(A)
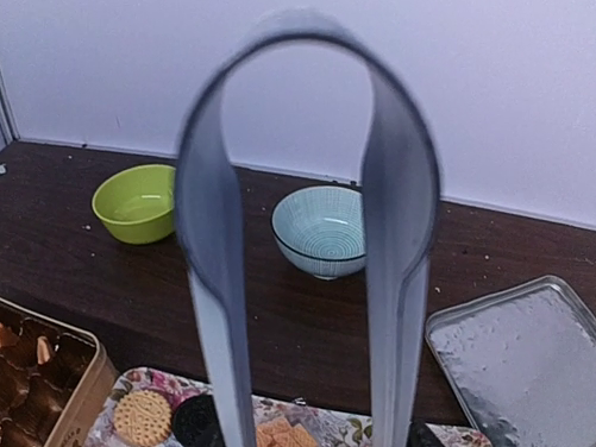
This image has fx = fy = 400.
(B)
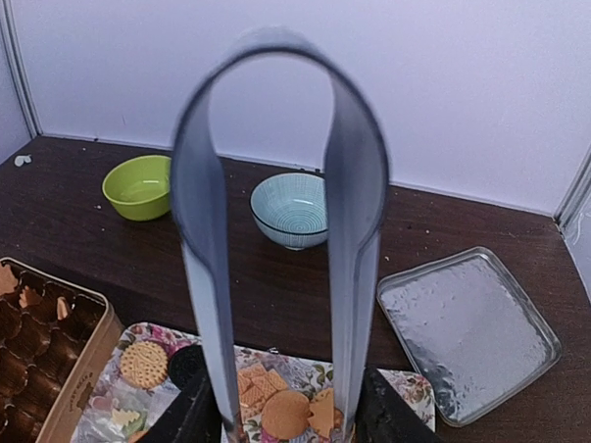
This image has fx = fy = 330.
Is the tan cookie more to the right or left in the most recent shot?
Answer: left
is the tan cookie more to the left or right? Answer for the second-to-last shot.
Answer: left
